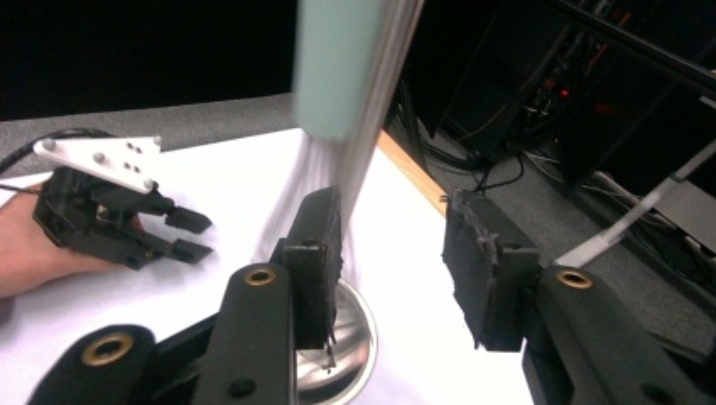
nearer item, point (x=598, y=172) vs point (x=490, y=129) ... Point (x=490, y=129)
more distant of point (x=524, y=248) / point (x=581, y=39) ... Point (x=581, y=39)
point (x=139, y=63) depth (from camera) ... 4 feet
